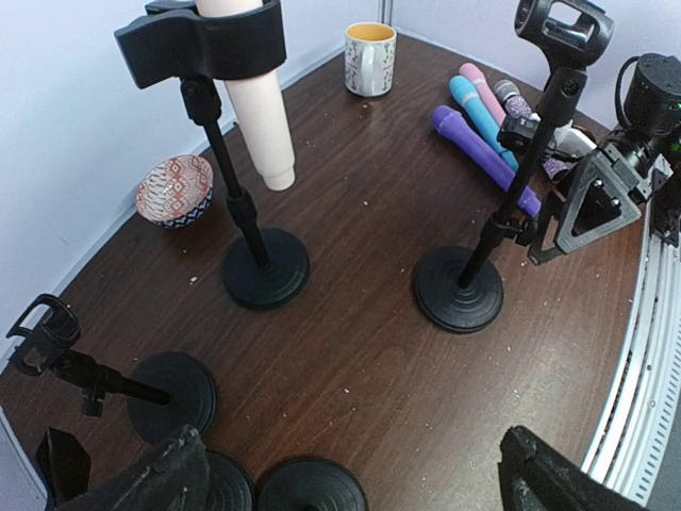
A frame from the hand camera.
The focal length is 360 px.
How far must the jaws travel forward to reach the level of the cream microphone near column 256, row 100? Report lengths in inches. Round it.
6 in or so.
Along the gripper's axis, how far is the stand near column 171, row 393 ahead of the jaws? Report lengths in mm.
About 192 mm along the axis.
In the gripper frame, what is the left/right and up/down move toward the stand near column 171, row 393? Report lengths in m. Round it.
In the end effector's frame, pointing the fingers straight at the stand near column 171, row 393 calls for a shift of 0.20 m to the left and 0.18 m down.
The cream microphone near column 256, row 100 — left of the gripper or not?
Yep.
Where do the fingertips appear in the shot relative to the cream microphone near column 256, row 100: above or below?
In the shot, the fingertips are below the cream microphone near column 256, row 100.
